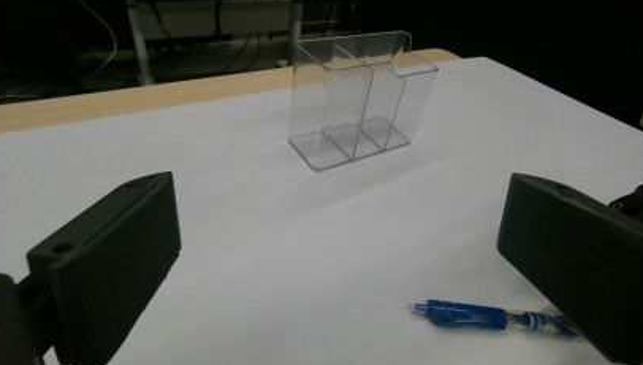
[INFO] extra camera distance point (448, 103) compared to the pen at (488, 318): 9.5 inches
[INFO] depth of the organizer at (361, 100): 11.6 inches
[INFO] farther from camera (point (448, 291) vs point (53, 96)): Point (53, 96)
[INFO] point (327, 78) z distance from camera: 10.4 inches
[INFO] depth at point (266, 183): 12.1 inches
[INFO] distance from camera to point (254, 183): 12.0 inches
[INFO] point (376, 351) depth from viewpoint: 8.2 inches
